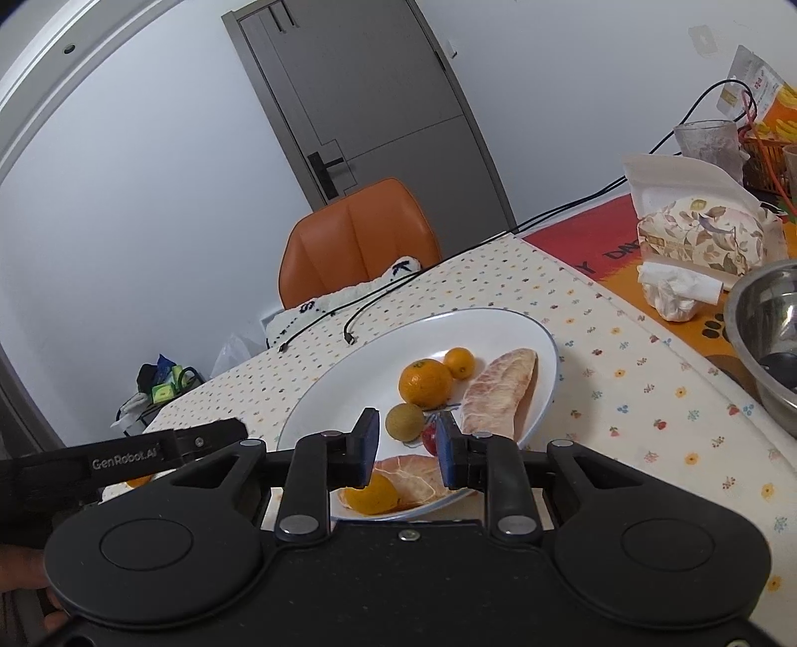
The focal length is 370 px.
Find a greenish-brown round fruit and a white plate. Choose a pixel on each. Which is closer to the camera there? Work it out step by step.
Greenish-brown round fruit: at (405, 421), depth ≈ 24.2 cm
White plate: at (363, 378), depth ≈ 32.2 cm
Compare the depths: 24.2 < 32.2
Closer to the camera: greenish-brown round fruit
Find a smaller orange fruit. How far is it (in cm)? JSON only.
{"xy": [377, 497], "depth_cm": 17.4}
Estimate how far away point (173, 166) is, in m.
1.431
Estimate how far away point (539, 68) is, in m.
0.885
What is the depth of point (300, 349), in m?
0.530
